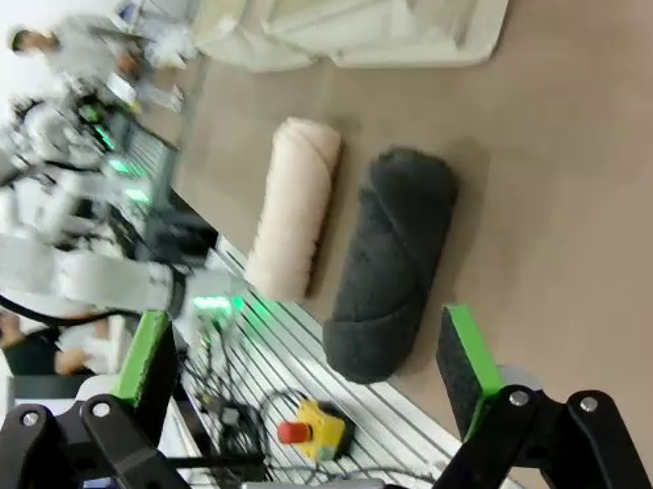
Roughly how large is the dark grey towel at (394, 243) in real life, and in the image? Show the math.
Real size ~ 20.3 cm
Edge pixels: (358, 381), (419, 153)
Size in the image = sqrt((419 - 358)**2 + (381 - 153)**2) = 236 px
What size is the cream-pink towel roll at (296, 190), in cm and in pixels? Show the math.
Real size ~ 21.3 cm
Edge pixels: (274, 299), (311, 121)
Size in the image = sqrt((311 - 274)**2 + (299 - 121)**2) = 182 px
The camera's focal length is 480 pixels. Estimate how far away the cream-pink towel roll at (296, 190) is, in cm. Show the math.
Distance from the camera = focal length * real size / size in the image = 480 * 21.3 / 182 = 56.2 cm
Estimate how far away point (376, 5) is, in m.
0.37
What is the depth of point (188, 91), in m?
2.09
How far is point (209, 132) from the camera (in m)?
1.03
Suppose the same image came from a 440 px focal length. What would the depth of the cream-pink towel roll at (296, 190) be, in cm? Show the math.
Distance from the camera = focal length * real size / size in the image = 440 * 21.3 / 182 = 51.5 cm
